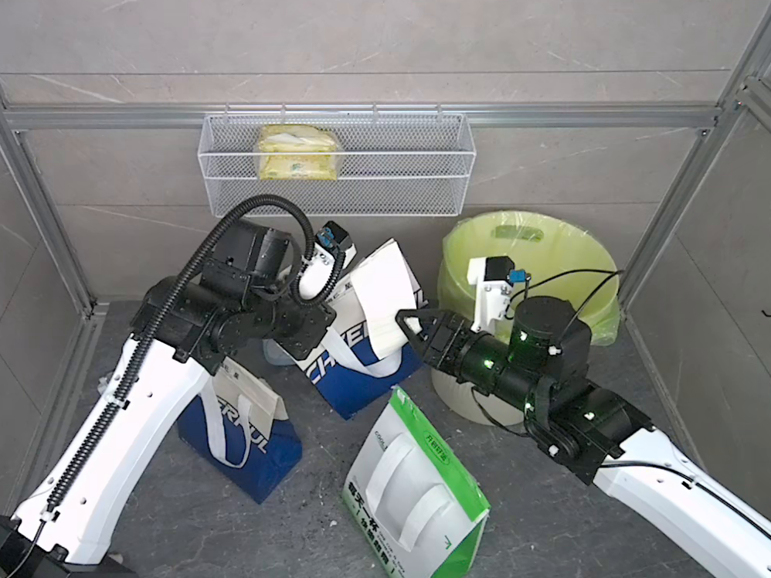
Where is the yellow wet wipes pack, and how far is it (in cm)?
(286, 152), 88.8 cm
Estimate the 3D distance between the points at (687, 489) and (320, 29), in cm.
77.1
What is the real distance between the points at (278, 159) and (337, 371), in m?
0.36
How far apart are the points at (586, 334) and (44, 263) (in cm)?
100.4
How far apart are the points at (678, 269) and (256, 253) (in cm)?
94.6
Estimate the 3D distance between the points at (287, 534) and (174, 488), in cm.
21.0
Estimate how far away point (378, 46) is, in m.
0.87
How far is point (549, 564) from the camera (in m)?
0.87
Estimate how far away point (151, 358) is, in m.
0.46
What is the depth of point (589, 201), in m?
1.08
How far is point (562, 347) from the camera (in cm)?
50.9
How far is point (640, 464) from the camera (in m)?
0.49
